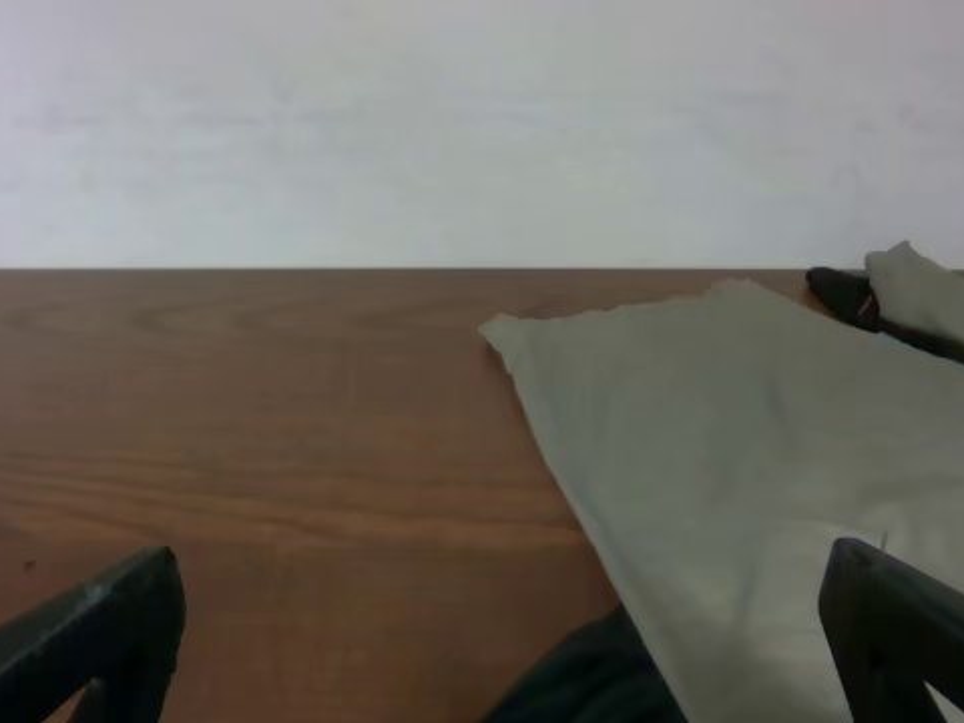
How far are you from the khaki garments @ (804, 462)? Measure from the fingertips. Report lengths in inches. Format: JSON Answer: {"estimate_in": 11.8}
